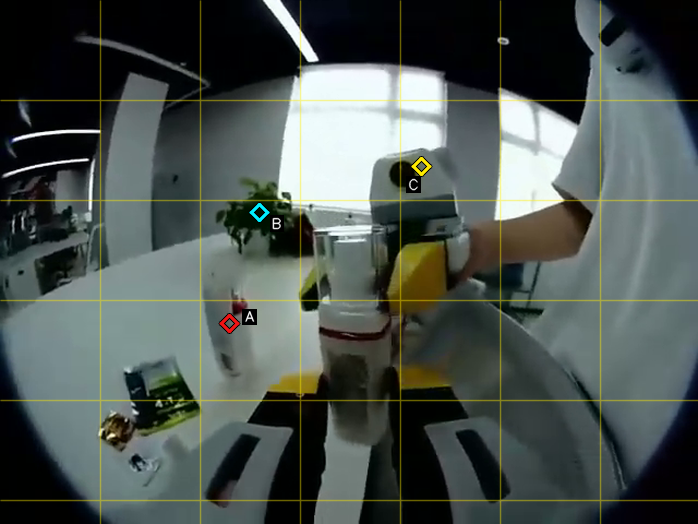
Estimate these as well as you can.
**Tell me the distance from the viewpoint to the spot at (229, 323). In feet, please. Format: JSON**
{"estimate_ft": 0.9}

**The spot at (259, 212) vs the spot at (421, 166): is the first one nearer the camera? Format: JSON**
{"estimate": false}

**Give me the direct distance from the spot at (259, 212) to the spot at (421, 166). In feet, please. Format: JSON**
{"estimate_ft": 3.0}

